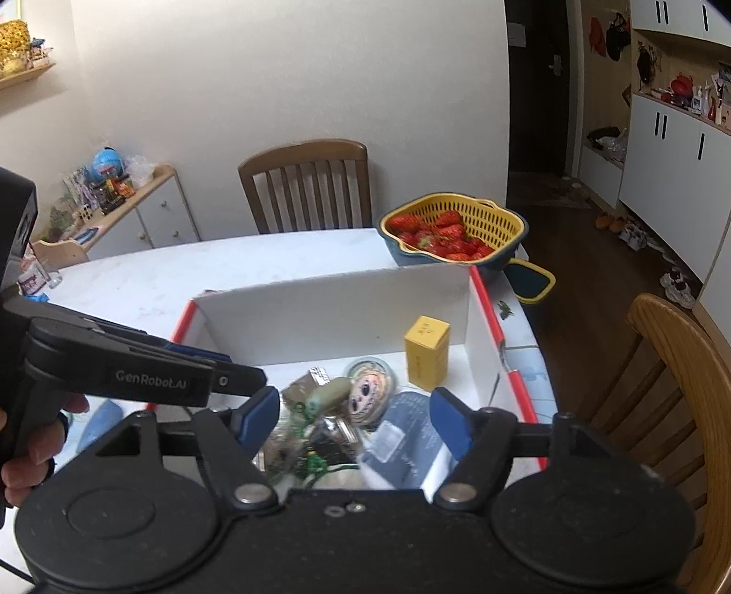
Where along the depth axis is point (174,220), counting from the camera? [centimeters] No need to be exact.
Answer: around 121 cm
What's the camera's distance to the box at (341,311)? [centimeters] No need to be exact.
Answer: around 34 cm
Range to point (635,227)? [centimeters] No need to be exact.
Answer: around 177 cm
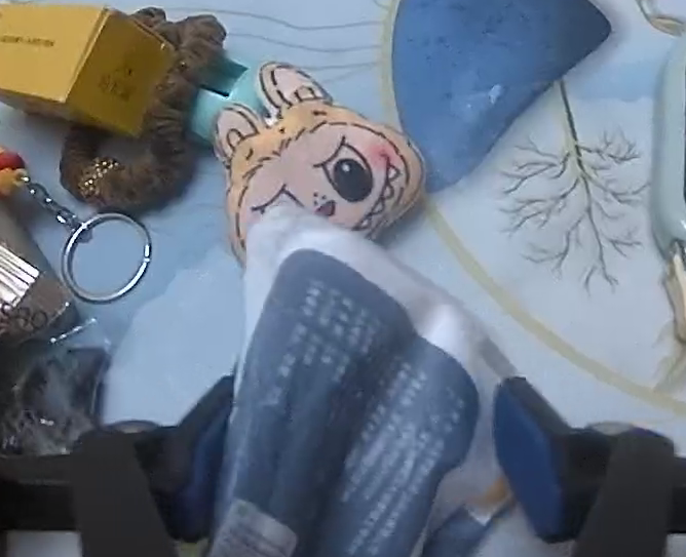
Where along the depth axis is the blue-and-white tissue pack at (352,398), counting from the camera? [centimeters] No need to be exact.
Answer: around 12 cm
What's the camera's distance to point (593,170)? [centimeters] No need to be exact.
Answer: around 21 cm
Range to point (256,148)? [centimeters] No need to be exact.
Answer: around 20 cm
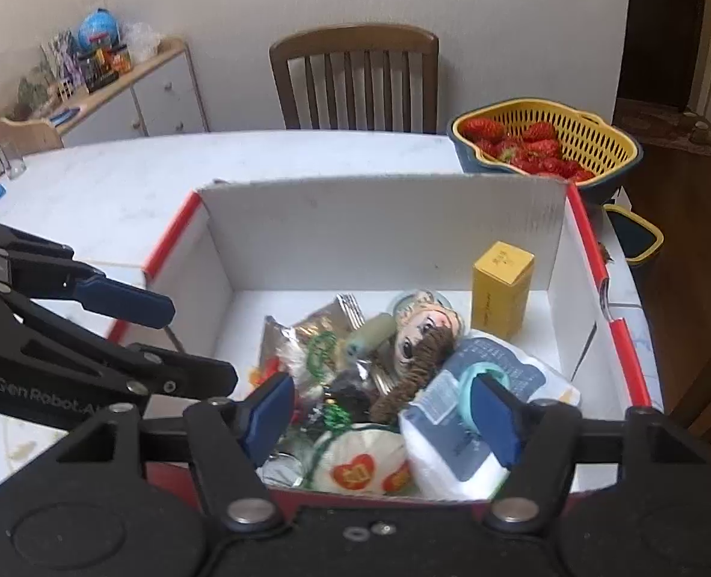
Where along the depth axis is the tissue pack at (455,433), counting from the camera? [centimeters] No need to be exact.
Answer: around 22 cm
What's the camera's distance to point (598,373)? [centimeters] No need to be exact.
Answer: around 22 cm
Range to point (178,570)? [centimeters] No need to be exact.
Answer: around 4 cm
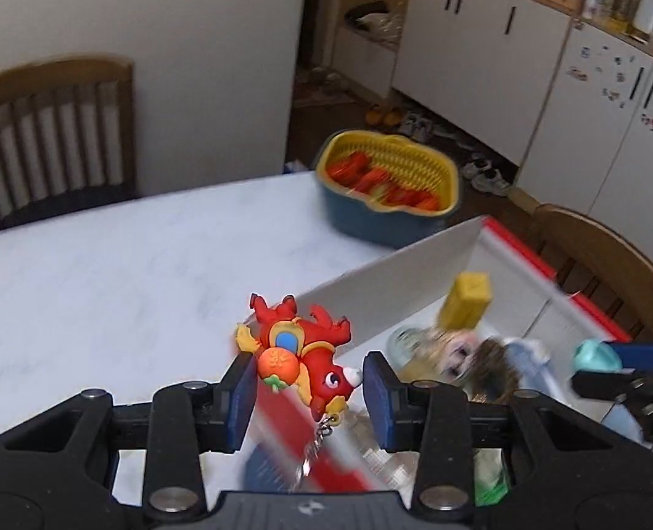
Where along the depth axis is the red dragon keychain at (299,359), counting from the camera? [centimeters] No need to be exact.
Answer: around 16 cm
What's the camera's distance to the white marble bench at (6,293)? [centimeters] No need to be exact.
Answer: around 41 cm
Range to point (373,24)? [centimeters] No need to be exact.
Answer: around 264 cm
